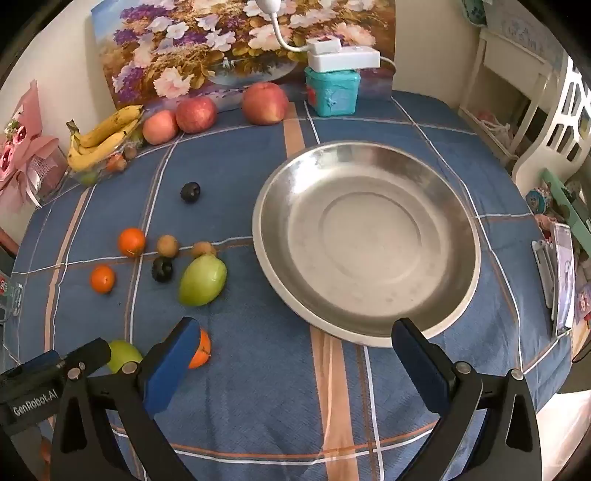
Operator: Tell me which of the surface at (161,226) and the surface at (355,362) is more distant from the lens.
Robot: the surface at (161,226)
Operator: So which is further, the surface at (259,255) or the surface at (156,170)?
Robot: the surface at (156,170)
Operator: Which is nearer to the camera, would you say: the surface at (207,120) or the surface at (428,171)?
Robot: the surface at (428,171)
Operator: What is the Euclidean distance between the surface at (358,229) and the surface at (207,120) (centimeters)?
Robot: 31.1 cm
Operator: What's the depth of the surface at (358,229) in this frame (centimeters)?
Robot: 22.8 cm
